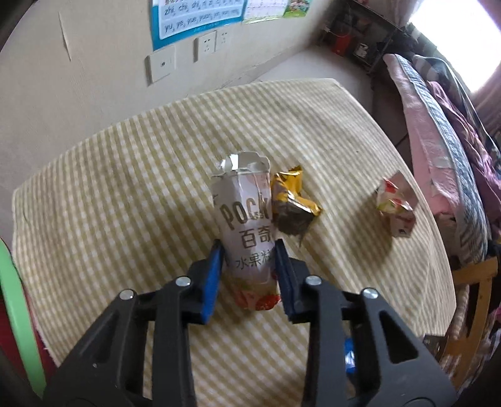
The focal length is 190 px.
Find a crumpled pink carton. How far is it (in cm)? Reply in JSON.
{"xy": [395, 207], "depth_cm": 15.4}
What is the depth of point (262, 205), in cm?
11.3
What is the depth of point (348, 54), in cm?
148.1
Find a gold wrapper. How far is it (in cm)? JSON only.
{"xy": [293, 200], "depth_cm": 11.4}
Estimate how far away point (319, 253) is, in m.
0.152
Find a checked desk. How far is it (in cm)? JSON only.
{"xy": [125, 194], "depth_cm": 13.9}
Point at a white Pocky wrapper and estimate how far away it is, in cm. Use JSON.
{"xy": [245, 219], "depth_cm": 10.9}
